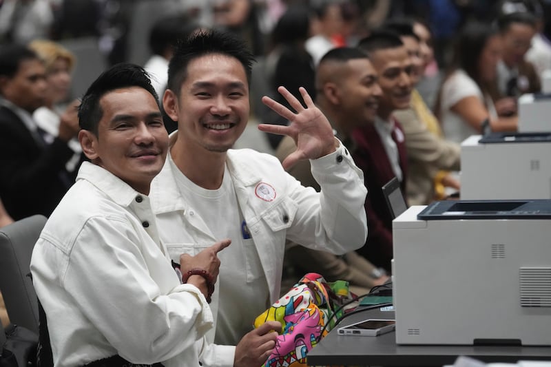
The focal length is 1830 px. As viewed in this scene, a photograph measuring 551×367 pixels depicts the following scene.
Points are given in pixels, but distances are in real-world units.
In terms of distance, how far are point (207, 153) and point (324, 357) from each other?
4.98 feet

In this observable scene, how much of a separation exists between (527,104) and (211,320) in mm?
3716

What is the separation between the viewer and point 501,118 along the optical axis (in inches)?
450

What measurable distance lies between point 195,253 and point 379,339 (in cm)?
104

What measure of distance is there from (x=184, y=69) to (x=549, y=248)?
188 cm

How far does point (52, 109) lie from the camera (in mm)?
10954

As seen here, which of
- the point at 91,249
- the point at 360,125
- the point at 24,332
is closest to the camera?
the point at 91,249

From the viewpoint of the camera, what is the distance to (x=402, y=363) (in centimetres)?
449

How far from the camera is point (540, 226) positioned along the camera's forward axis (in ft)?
14.6

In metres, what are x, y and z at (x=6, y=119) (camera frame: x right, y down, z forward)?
(-1.40, -0.33, 9.54)

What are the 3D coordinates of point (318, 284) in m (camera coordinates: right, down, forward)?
(0.13, 0.31, 5.68)

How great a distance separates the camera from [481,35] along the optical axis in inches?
515

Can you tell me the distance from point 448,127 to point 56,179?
164 inches

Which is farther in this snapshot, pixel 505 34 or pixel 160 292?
pixel 505 34

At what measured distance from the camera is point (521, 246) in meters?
4.47

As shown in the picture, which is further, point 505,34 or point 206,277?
point 505,34

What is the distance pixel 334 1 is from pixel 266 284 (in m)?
14.3

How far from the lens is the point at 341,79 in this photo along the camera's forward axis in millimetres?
8303

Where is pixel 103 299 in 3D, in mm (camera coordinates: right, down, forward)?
(-420, 285, 4479)

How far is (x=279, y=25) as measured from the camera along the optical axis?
14.5 meters

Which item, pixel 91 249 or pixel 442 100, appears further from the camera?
pixel 442 100

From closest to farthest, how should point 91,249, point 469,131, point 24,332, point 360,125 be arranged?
point 91,249
point 24,332
point 360,125
point 469,131

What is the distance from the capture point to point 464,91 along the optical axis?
39.9 ft
